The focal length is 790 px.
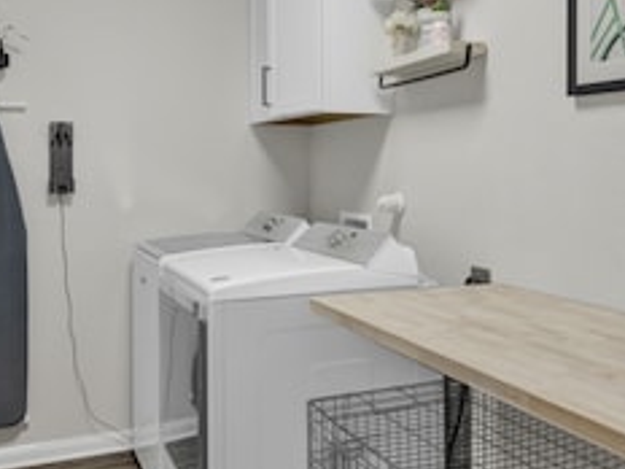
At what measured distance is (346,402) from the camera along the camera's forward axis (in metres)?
2.28

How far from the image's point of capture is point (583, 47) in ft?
6.30

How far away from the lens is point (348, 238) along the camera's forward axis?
2.53 meters

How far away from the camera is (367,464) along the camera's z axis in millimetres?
2211

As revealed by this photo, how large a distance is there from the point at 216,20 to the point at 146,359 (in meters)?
1.52

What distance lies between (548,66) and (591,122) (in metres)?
0.24

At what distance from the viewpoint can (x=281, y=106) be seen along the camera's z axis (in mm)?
3113

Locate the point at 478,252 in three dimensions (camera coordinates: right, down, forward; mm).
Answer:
(512, 49, 2397)

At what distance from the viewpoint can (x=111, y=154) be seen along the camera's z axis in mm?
3423

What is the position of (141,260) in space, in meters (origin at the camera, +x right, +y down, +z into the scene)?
(-0.65, 0.09, 3.17)

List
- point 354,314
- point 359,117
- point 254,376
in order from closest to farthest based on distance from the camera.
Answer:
point 354,314 → point 254,376 → point 359,117

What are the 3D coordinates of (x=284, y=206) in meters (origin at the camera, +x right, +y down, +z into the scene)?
(-0.12, -0.14, 3.72)

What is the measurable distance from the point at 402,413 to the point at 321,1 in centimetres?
142

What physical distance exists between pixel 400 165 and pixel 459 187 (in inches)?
15.8

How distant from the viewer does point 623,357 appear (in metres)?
1.44

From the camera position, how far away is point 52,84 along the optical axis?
10.8 ft

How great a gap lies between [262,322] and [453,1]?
1.19 meters

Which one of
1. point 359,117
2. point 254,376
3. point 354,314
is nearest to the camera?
point 354,314

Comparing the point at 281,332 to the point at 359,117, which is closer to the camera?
the point at 281,332

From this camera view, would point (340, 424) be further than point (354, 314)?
Yes

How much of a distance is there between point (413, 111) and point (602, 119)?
930 millimetres

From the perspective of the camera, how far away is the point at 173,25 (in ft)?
11.4
